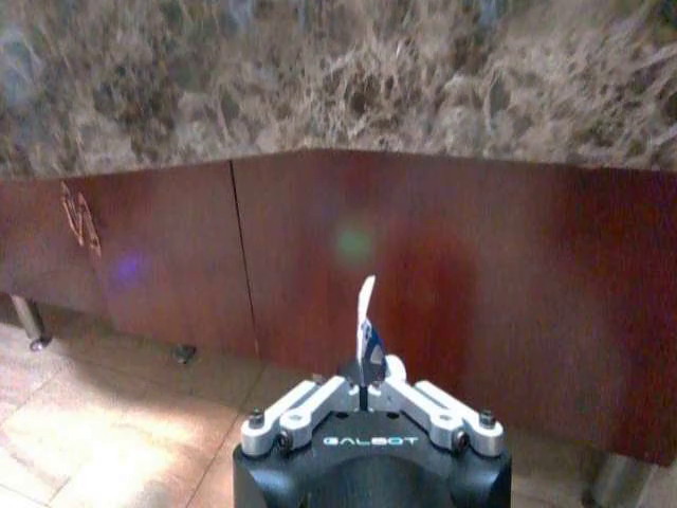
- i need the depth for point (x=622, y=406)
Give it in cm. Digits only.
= 54.3
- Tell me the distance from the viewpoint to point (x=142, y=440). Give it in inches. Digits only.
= 37.5
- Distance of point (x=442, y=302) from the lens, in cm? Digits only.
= 57.7
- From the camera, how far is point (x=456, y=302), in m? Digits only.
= 0.569
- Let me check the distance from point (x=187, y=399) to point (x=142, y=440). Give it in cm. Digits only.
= 13.7
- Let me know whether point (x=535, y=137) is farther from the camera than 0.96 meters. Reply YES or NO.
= NO
